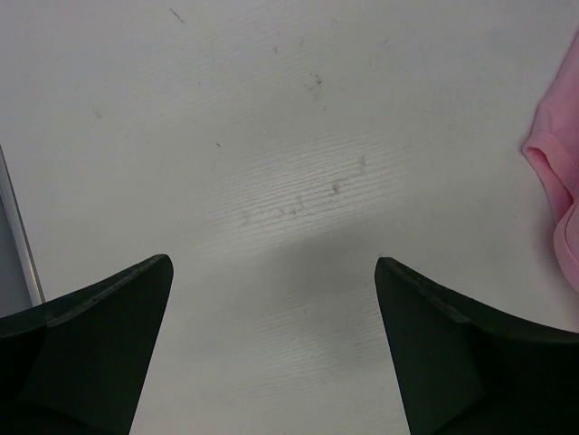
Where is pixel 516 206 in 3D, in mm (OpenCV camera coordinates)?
(173, -13, 262)

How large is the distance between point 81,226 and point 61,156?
2.59 inches

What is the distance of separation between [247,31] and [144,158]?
0.137m

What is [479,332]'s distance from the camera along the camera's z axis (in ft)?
0.236

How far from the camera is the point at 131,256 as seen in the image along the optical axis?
30.6 centimetres

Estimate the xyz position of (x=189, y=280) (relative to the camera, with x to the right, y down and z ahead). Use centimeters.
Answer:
(-8.1, 4.8, 29.9)

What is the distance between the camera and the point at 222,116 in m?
0.293

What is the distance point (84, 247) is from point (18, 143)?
0.381 ft

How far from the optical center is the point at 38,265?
0.320 metres

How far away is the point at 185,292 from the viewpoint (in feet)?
0.982

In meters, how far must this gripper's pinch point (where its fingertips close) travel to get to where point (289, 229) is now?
0.138

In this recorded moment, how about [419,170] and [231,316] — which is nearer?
[419,170]

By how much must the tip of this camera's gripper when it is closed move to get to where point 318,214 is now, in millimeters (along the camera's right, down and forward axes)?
(32, -24, 133)

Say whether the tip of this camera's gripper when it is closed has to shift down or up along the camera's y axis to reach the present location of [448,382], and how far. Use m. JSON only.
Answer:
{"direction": "down", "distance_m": 0.022}

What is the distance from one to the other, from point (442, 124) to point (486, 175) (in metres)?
0.050

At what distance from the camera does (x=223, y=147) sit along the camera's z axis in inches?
11.54

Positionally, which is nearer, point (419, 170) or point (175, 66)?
point (419, 170)

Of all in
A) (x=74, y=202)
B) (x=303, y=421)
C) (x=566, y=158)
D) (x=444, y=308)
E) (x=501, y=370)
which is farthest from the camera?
(x=74, y=202)

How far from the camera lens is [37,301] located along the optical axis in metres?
0.324

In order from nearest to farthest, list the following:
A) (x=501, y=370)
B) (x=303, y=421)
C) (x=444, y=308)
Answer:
(x=501, y=370)
(x=444, y=308)
(x=303, y=421)

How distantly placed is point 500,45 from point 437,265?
172mm

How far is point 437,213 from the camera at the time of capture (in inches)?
10.64

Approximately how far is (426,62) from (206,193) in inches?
7.95

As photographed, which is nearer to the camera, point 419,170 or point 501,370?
point 501,370

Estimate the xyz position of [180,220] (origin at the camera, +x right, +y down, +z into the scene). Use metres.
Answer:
(-0.089, -0.002, 0.299)

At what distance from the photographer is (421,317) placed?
10.1 cm

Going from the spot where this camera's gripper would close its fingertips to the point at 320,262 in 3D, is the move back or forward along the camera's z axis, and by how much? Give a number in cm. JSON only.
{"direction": "forward", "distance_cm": 13.4}
